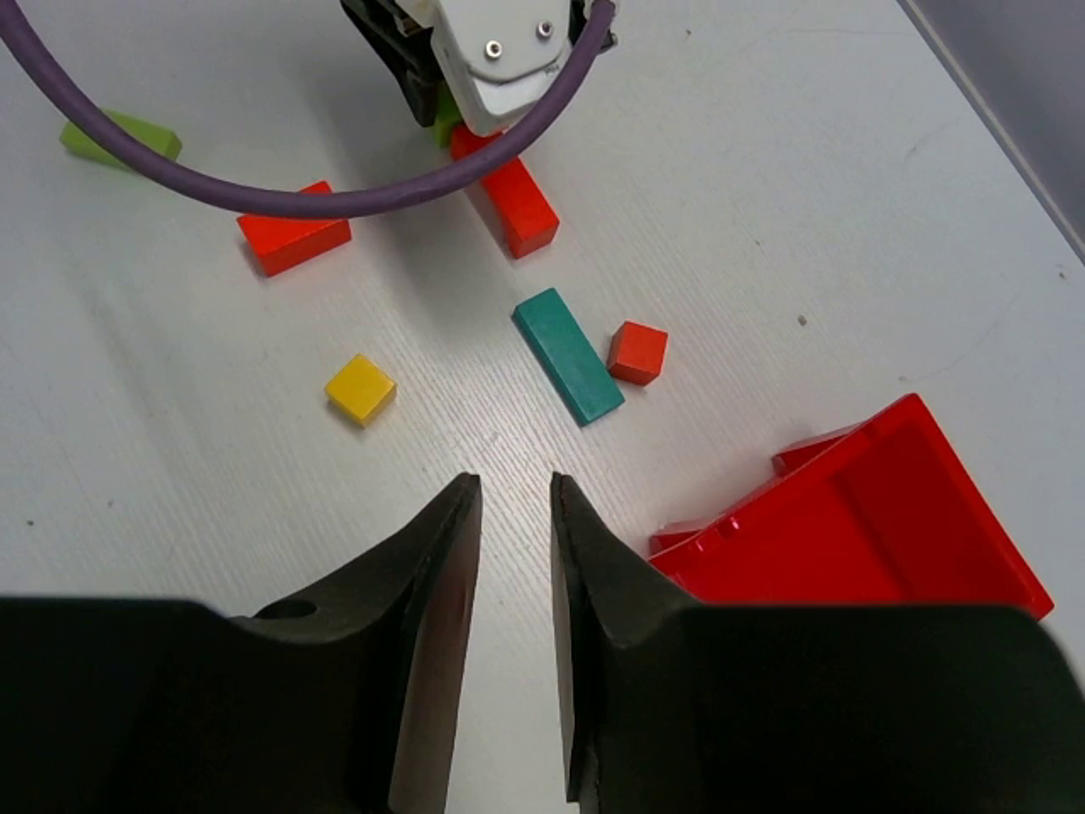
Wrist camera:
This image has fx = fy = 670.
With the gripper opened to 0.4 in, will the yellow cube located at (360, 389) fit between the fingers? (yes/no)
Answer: No
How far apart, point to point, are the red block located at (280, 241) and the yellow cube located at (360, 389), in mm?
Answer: About 87 mm
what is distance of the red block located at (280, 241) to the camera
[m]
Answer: About 0.333 m
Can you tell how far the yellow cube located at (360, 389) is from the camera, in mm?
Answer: About 325 mm
